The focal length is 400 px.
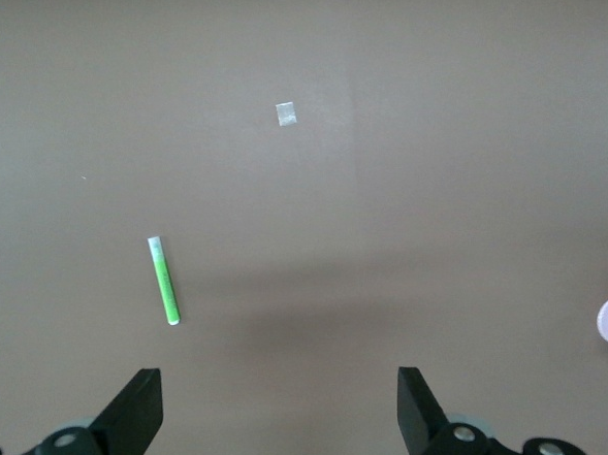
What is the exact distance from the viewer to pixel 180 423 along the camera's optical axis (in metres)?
0.62

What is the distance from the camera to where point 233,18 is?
543mm

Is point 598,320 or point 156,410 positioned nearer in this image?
point 156,410

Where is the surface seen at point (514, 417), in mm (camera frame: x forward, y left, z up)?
(609, -323, -292)

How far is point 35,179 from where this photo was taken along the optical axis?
0.57 metres

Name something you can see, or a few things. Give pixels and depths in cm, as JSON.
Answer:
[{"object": "green pen", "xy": [165, 281], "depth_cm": 58.2}]

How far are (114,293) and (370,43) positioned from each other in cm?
51.4

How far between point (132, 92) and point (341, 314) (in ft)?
1.43

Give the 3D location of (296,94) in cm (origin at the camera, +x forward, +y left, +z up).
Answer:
(55.6, 1.0, 18.5)

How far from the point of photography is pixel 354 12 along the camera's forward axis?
0.54 m

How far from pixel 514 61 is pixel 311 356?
1.677 feet

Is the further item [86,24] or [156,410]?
[86,24]

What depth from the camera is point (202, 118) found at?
561 millimetres

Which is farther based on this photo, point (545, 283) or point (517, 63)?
point (545, 283)

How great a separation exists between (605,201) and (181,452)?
0.74m

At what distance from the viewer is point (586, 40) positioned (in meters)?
0.54

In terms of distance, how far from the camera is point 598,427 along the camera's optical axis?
23.95 inches

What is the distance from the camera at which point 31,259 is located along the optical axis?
23.13 inches
